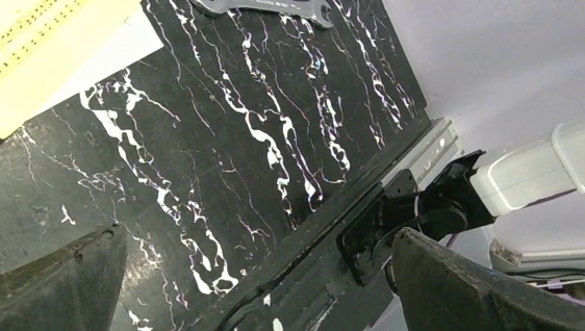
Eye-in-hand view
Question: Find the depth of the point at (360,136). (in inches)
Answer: 24.1 in

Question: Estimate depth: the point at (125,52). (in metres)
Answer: 0.382 m

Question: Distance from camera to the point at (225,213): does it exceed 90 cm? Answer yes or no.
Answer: no

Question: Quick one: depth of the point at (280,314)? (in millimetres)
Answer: 447 mm

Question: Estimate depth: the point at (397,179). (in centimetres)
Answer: 64.2 cm

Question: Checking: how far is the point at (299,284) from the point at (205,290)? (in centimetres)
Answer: 12.1 cm

